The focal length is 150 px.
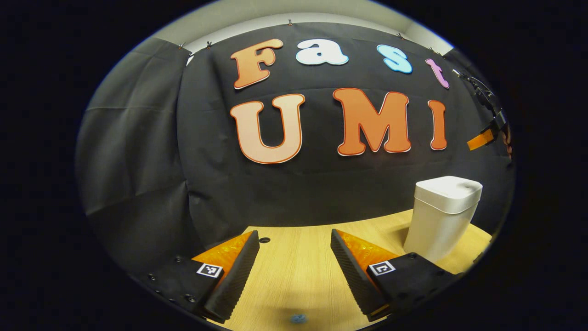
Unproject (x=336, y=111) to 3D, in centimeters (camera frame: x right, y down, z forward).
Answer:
(16.8, -25.7, 51.2)

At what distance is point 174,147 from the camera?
47.2 centimetres

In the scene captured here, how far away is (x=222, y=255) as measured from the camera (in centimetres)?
8.6

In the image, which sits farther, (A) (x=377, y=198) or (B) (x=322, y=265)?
(A) (x=377, y=198)

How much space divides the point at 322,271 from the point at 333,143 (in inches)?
20.10

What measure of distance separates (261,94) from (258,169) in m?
0.36

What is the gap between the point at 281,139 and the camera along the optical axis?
56.5 centimetres

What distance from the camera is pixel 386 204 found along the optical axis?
578mm

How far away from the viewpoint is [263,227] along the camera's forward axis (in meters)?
0.67

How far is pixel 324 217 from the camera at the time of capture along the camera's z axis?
2.034 ft

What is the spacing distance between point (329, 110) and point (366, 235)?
0.59m

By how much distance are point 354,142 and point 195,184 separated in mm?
684

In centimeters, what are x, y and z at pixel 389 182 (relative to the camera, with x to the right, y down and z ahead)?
(43.3, 6.7, 55.2)

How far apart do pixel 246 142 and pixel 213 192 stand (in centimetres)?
29.0

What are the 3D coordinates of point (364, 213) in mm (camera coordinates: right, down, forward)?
(335, 229, 597)

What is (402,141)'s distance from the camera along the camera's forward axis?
496 mm

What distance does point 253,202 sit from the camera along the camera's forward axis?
0.63 meters

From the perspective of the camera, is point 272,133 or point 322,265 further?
point 272,133

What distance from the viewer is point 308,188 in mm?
595

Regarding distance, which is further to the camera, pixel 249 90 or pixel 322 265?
pixel 249 90

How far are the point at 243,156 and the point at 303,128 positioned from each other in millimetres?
286
